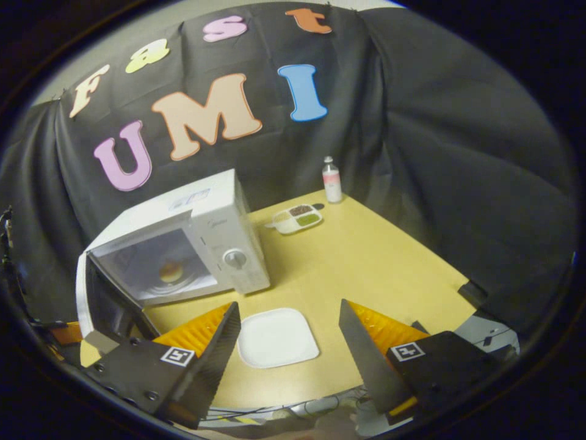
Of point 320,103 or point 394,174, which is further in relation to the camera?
point 394,174

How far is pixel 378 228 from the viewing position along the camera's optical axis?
1.819 ft

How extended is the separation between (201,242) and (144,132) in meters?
0.622

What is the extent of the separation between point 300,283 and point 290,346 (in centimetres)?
17.8

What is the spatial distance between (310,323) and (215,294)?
27.0 cm

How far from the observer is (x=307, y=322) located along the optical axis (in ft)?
1.116

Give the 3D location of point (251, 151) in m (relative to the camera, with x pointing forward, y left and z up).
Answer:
(0.702, 0.160, 0.301)

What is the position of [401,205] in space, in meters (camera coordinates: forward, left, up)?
(0.927, -0.582, 0.090)

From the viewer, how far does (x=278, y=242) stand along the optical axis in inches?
23.95

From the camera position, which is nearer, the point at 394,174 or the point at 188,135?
the point at 188,135

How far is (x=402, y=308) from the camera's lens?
31.4 cm

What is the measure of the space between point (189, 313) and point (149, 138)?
728 millimetres

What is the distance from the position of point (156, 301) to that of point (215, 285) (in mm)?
220

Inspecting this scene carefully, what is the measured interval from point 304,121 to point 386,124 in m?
0.423

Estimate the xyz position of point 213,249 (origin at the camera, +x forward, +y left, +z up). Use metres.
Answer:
(0.350, 0.152, -0.063)

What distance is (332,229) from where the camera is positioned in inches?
23.95

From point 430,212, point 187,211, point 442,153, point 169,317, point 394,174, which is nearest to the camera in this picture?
point 187,211

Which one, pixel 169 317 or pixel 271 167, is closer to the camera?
pixel 169 317

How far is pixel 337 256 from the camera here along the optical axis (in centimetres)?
49.5

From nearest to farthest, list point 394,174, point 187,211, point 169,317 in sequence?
point 187,211, point 169,317, point 394,174

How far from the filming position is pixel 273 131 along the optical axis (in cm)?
68.5

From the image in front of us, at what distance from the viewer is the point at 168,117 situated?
526 millimetres

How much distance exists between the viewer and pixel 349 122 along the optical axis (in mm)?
726
